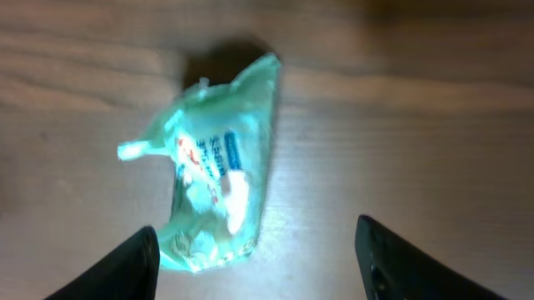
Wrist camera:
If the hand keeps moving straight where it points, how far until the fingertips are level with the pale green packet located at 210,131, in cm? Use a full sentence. The remaining forward travel before the fingers are even with the pale green packet located at 210,131 is 4.4 centimetres.
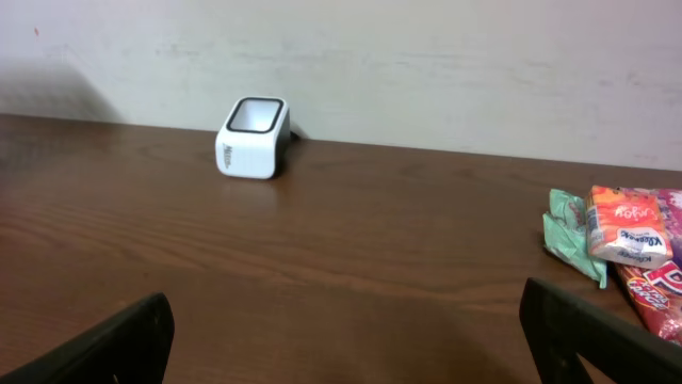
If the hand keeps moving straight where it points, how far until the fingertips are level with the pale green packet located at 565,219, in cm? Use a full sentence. The remaining forward travel before the fingers are even with the pale green packet located at 565,219 is 25.9 centimetres.
